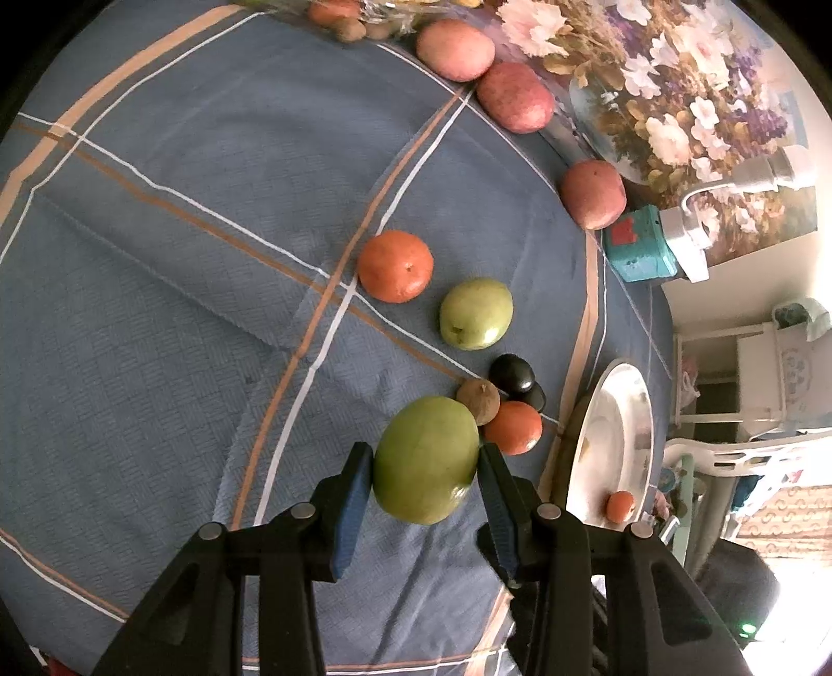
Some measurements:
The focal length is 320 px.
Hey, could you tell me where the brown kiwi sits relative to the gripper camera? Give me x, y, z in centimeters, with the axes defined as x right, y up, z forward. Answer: (3.2, -2.0, 17.4)
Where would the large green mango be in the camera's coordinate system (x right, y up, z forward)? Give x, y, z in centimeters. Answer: (0.2, -3.1, 10.0)
